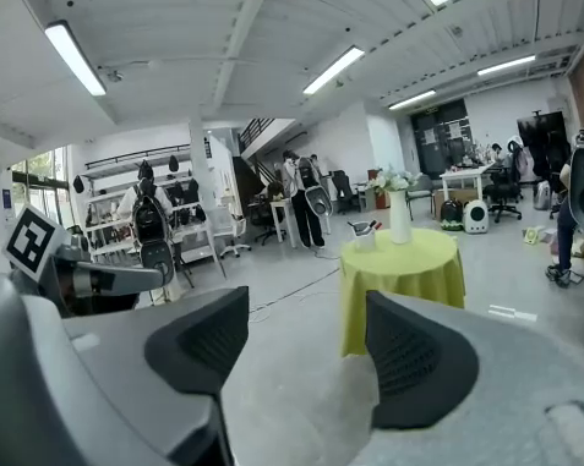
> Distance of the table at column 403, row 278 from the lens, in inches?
Depth: 20.8 in.
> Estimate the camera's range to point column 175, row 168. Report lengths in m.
I'd say 2.485 m.
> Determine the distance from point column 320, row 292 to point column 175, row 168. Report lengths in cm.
About 265.4 cm apart.
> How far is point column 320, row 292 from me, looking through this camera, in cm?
It's 164.5 cm away.
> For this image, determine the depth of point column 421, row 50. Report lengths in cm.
Its depth is about 170.4 cm.
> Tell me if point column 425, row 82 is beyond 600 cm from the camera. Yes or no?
No
